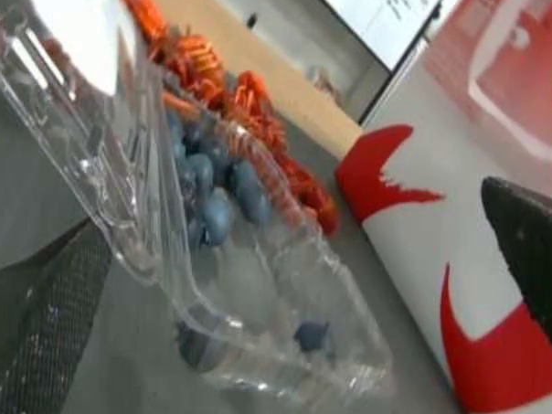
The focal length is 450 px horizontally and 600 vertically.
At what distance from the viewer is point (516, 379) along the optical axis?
1.186 feet

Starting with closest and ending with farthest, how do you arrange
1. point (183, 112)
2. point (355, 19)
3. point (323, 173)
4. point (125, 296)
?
point (125, 296)
point (183, 112)
point (323, 173)
point (355, 19)

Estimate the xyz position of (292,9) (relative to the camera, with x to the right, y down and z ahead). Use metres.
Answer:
(0.112, -0.999, 2.933)

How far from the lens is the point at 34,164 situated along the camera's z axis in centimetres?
20.1

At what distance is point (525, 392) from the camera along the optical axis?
356mm

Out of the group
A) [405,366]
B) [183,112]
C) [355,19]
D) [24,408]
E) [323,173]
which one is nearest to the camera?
[24,408]

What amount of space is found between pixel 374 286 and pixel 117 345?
28.9cm

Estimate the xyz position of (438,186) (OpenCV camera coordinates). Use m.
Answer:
(0.153, -0.015, 0.427)

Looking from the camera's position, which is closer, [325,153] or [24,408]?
[24,408]

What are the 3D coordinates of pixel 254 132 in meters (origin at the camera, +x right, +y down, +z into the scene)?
(-0.017, -0.045, 0.352)

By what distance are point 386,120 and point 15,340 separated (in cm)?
46.0

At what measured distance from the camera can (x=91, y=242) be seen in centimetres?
10.6

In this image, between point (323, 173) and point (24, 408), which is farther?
point (323, 173)

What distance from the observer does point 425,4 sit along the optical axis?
2.86m

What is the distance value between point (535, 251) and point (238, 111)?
28.0cm

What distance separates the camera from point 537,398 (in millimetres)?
351

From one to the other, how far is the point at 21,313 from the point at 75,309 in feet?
0.06

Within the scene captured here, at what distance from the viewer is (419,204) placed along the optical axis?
439 mm

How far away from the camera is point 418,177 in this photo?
44.4 centimetres

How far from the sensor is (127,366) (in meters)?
0.17

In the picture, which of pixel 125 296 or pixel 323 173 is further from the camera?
pixel 323 173

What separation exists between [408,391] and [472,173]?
160 millimetres

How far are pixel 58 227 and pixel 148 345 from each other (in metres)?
0.06
